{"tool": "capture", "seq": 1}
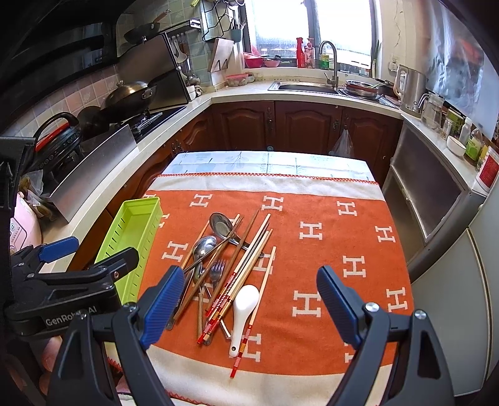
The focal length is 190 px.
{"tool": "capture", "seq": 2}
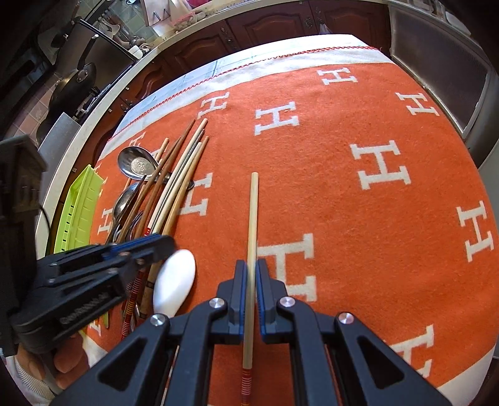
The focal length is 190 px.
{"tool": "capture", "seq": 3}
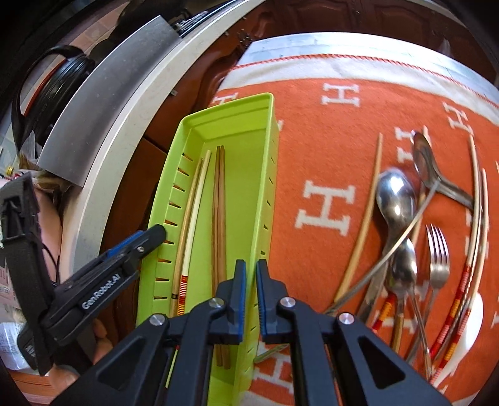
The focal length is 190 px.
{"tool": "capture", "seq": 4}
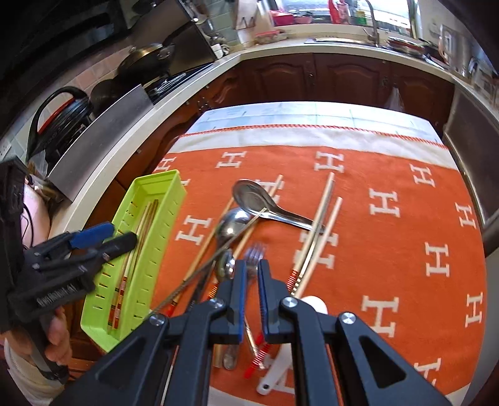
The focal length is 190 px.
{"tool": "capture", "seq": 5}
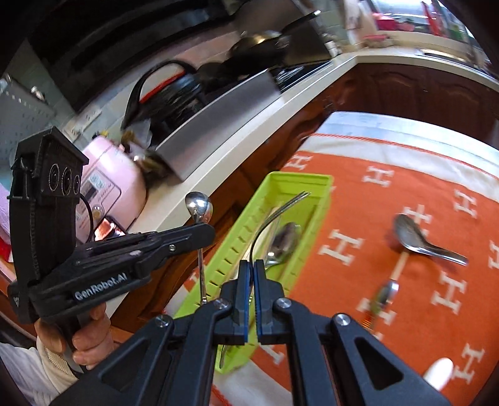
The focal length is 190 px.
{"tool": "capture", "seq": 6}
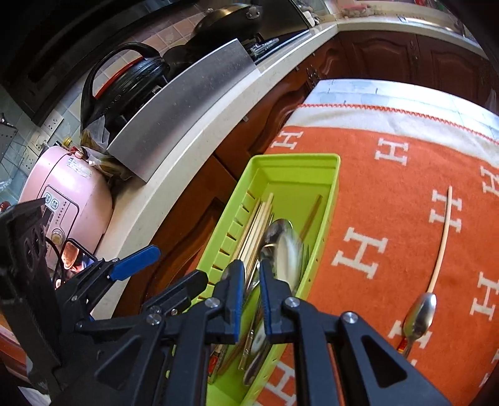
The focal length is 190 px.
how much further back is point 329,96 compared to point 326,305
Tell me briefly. Point 329,96 is farther by 16.2cm.
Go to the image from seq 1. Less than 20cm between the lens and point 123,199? Nope.
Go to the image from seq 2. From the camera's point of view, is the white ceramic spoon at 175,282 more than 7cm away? Yep.
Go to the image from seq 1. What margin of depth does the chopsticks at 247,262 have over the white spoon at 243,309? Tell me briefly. Roughly 6.4cm.
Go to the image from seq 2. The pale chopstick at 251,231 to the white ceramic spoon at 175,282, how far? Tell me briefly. Somewhere around 7.4cm.
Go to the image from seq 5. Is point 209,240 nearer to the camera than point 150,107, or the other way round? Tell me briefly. Point 209,240 is closer.
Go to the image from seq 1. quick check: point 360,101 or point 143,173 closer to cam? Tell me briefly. The nearer one is point 143,173.
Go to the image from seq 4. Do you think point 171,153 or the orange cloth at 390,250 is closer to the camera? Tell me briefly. The orange cloth at 390,250, it seems.
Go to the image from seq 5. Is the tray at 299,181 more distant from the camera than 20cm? Yep.
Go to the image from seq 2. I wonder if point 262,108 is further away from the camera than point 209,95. Nope.
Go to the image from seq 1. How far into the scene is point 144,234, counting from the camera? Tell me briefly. It's roughly 34.0cm from the lens.
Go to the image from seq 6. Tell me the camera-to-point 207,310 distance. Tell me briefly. That's 7.2cm.
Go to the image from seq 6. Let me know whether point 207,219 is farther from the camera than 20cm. Yep.
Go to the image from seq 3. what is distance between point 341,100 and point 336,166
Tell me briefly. About 9.3cm, straight-line.
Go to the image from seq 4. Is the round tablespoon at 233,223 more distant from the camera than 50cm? Nope.
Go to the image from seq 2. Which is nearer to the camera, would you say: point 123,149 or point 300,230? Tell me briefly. The nearer one is point 300,230.
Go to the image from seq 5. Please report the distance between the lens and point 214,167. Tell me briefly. I'd estimate 34.1cm.
